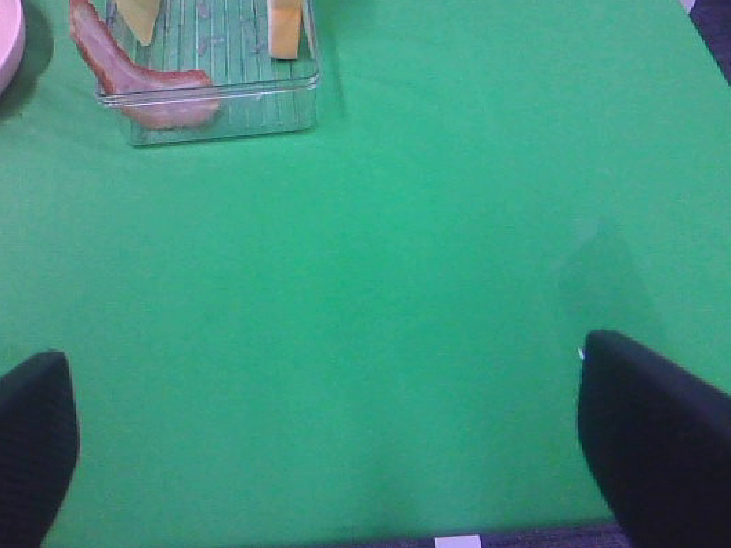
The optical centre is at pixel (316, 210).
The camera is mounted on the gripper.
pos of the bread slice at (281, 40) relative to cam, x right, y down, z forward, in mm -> (-23, -114, 464)
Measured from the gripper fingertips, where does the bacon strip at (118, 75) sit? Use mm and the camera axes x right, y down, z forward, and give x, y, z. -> (-120, -112, 298)
